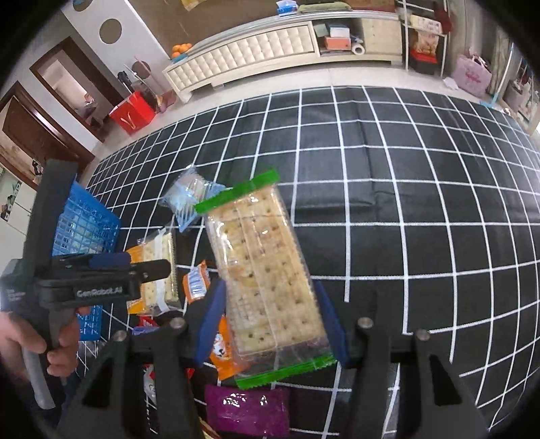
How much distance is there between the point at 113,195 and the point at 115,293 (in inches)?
13.61

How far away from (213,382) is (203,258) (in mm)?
126

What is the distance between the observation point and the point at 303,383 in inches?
5.11

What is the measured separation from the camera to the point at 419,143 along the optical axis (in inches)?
7.03

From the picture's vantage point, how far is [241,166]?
0.24m

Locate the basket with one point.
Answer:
(84, 226)

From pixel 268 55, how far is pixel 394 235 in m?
1.44

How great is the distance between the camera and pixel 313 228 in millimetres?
181

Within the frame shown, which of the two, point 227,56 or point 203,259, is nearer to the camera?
point 203,259

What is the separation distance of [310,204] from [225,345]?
148 millimetres

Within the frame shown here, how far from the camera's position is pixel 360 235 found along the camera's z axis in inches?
6.50

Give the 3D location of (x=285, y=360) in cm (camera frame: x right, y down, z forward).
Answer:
(0.8, 7.1, 9.6)

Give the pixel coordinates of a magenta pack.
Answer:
(246, 412)

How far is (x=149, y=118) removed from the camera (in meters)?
1.50

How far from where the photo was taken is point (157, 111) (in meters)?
1.56

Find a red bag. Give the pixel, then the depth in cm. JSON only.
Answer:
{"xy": [133, 113], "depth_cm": 136.2}

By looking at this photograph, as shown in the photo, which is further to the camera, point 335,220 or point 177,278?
point 177,278

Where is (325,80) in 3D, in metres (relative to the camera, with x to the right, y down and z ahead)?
(0.322, -0.883, 0.966)

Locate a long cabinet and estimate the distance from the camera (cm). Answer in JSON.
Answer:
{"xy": [252, 51], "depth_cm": 98.4}

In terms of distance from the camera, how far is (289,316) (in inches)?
4.13

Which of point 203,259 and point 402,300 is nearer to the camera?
point 402,300
